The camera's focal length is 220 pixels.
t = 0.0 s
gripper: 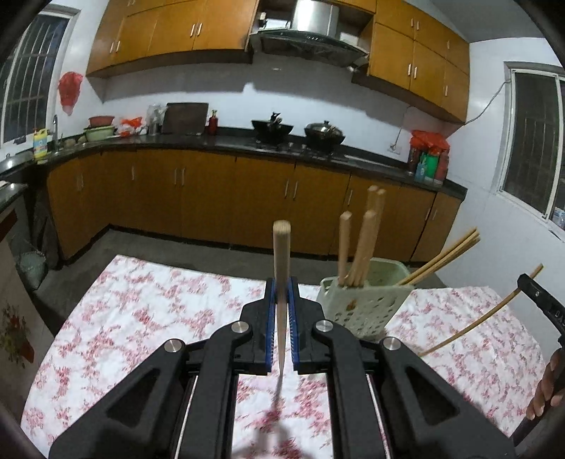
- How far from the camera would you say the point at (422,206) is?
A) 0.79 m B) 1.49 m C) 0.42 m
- B
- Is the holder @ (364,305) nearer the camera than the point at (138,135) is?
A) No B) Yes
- B
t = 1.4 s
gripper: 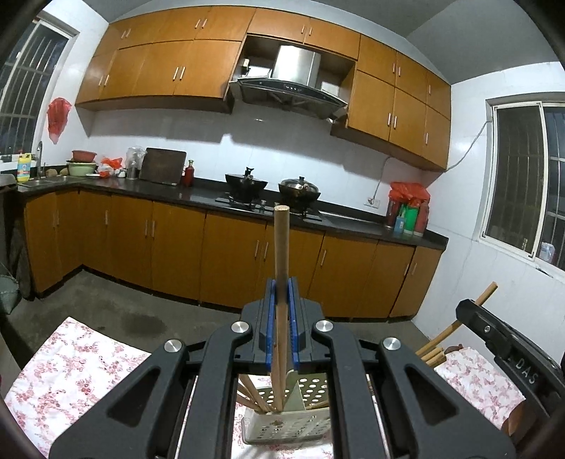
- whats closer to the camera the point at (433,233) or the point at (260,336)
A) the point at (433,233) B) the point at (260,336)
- B
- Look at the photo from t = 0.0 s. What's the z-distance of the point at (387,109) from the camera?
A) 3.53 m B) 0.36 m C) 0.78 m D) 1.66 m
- D
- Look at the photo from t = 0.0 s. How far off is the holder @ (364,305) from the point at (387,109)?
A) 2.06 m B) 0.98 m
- A
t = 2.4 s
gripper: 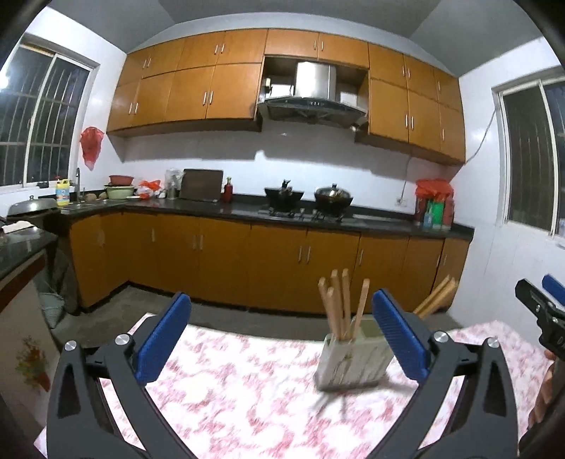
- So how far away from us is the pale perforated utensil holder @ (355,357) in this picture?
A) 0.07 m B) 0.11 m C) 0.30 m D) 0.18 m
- C
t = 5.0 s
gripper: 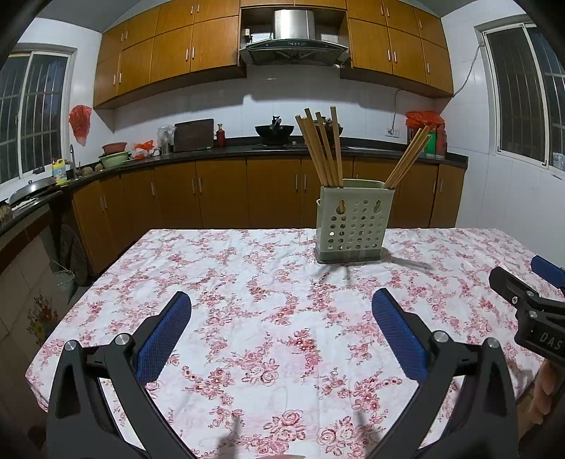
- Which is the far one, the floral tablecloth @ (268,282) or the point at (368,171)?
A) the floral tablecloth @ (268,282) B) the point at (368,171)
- B
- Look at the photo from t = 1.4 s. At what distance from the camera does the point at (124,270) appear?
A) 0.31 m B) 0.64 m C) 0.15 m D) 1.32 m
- D
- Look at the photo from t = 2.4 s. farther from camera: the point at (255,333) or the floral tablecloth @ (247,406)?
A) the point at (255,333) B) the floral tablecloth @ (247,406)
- A
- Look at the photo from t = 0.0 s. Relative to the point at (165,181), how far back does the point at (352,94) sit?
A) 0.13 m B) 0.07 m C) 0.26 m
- C
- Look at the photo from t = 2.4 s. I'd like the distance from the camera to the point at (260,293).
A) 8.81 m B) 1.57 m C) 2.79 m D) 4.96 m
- B
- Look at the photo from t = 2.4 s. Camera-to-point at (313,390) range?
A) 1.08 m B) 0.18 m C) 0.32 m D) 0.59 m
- C
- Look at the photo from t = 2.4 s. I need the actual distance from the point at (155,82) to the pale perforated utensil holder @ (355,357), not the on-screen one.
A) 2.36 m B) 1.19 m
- A
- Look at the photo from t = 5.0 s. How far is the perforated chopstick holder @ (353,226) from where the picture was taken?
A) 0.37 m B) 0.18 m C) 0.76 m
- A
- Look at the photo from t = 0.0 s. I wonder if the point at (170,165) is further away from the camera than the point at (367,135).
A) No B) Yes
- A
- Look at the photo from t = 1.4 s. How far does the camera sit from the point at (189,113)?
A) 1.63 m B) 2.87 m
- A
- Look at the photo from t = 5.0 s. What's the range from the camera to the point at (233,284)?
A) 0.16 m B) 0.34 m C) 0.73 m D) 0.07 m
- B
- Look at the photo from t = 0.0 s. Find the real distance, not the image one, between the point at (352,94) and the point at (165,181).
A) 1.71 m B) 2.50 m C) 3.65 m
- A
